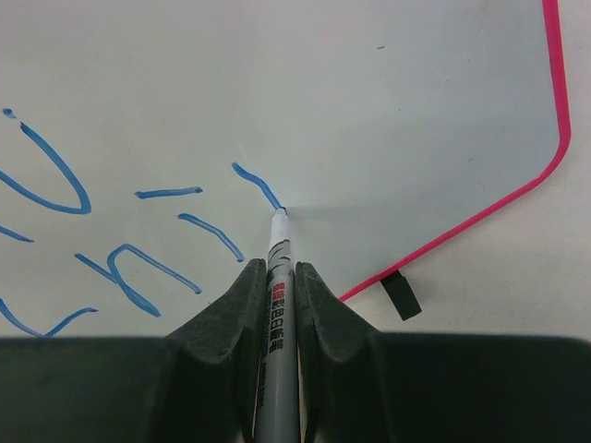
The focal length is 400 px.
[request] Could you estimate how far the spot at (4, 96) is from the camera?
(A) 13.1 centimetres (B) 8.3 centimetres
[reply] (A)
[request] Could you estimate how far the spot at (305, 343) is from the camera?
(A) 2.5 centimetres (B) 14.1 centimetres (C) 4.4 centimetres (D) 7.9 centimetres
[reply] (D)
[request] Could you estimate how far the spot at (504, 45) is from the camera?
(A) 18.3 centimetres (B) 9.0 centimetres
[reply] (A)
[request] Could you estimate how far the spot at (547, 148) is from the camera?
(A) 20.8 centimetres (B) 31.9 centimetres
[reply] (A)
[request] Could you estimate how far the spot at (30, 148) is from the camera?
(A) 3.5 centimetres (B) 7.0 centimetres (C) 14.4 centimetres (D) 1.7 centimetres
[reply] (C)
[request] Could you estimate how far the spot at (516, 56) is from the camera?
(A) 18.6 centimetres (B) 12.0 centimetres
[reply] (A)
[request] Checking: how far is the spot at (300, 321) from my camera right now?
(A) 41.5 centimetres (B) 4.1 centimetres (C) 8.9 centimetres (D) 19.2 centimetres
[reply] (C)
